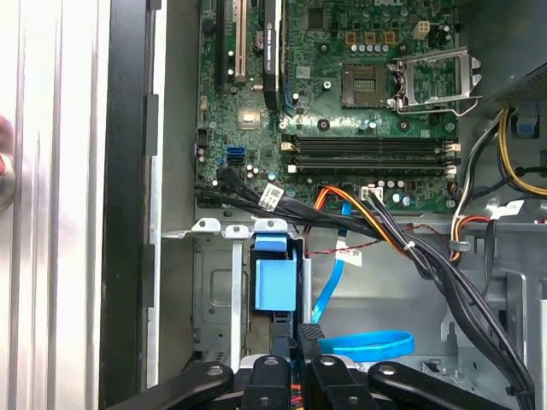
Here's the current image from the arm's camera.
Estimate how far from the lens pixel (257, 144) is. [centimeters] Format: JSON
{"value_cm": 32.2}
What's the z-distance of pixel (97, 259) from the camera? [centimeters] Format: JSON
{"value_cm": 34.4}
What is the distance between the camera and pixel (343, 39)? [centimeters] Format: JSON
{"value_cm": 32.3}
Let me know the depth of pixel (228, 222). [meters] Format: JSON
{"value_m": 0.329}
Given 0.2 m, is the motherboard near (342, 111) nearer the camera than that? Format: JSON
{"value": false}
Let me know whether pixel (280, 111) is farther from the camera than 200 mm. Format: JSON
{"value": true}
